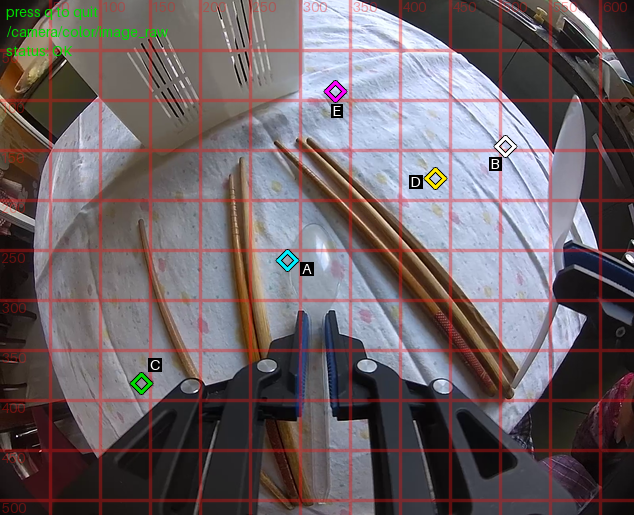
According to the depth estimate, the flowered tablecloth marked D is 5.9 in from the camera.
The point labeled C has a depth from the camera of 4.8 in.
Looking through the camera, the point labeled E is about 6.4 in away.
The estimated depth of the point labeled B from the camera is 6.2 in.
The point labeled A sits 5.4 in from the camera.
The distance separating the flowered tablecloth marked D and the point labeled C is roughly 9.9 in.
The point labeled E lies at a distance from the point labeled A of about 5.5 in.
